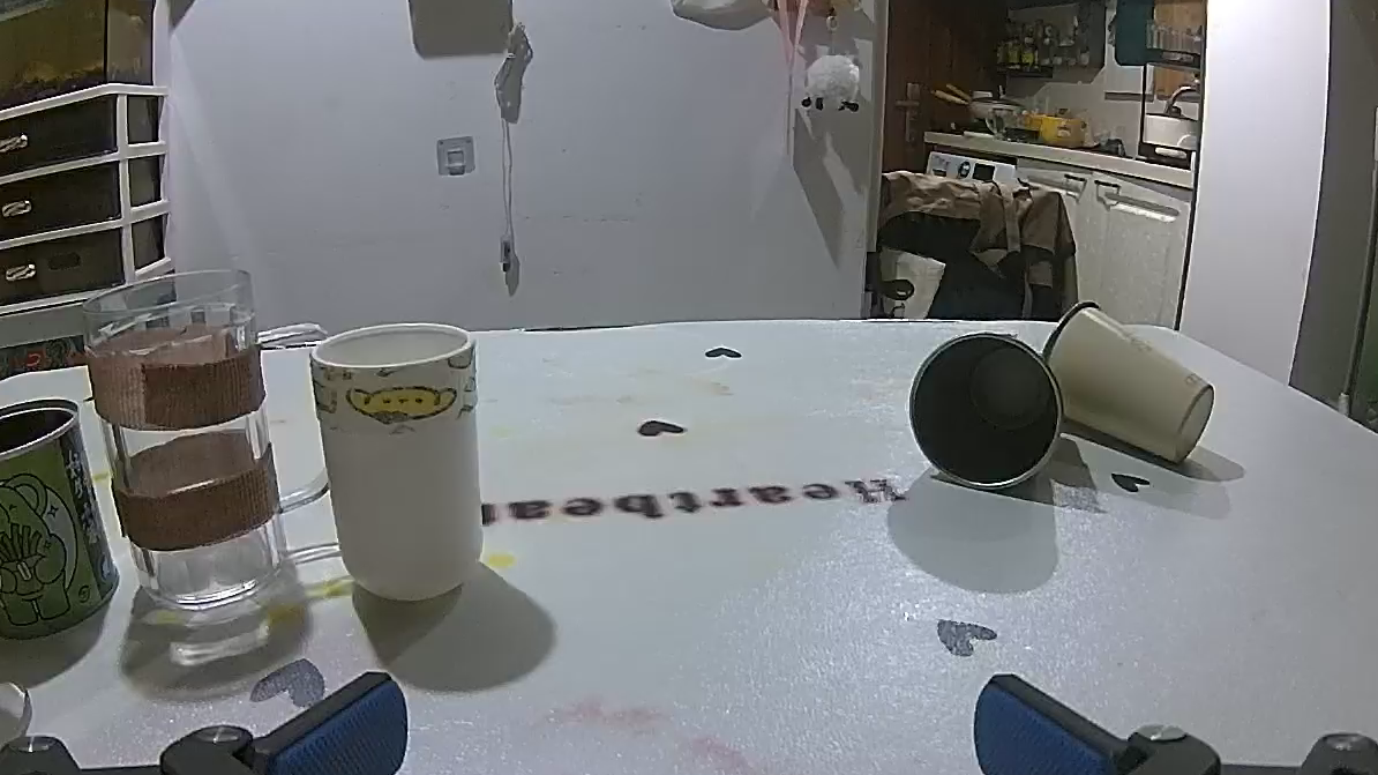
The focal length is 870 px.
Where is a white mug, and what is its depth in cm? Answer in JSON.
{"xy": [394, 390], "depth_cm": 29.2}
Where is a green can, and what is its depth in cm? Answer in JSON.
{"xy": [47, 536], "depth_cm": 28.4}
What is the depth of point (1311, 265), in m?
1.48
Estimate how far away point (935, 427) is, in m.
0.46
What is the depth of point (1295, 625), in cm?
32.1
